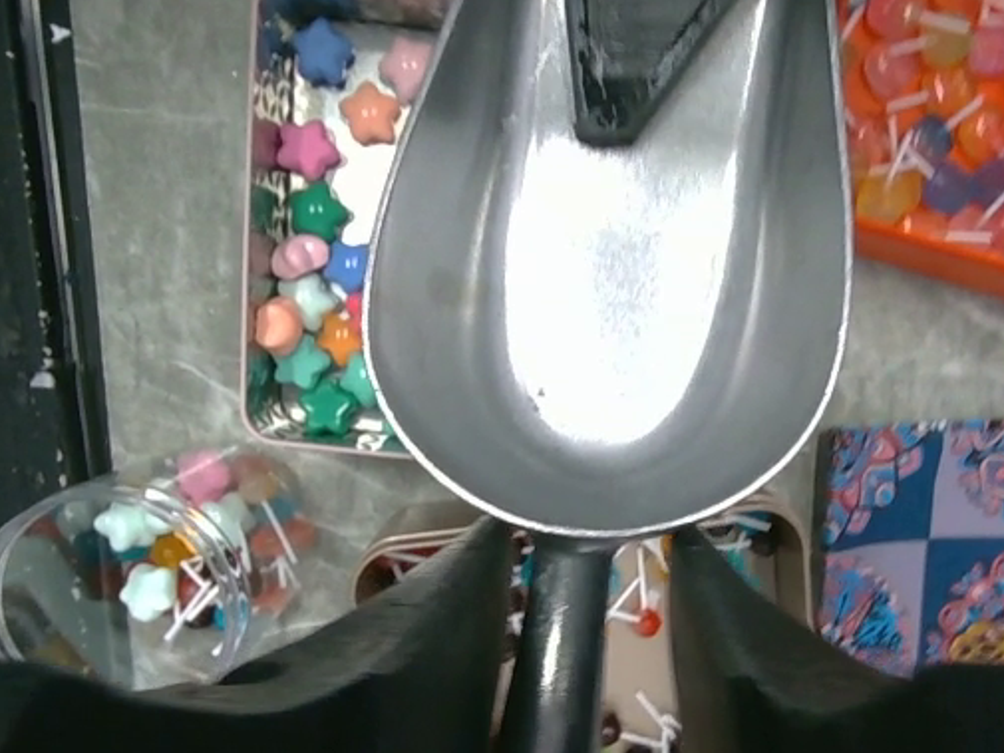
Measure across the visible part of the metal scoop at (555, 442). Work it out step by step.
Real size ~ 6.6 cm
Opposite edges: (404, 442), (804, 442)
Size in the image = 804 - 404 = 400 px
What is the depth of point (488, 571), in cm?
12.1
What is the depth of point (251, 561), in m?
0.331
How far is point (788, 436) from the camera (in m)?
0.132
